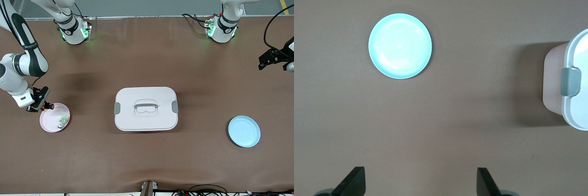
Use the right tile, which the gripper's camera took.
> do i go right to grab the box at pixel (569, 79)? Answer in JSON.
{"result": true}
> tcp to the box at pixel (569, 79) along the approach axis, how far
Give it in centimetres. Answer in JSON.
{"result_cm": 27.3}
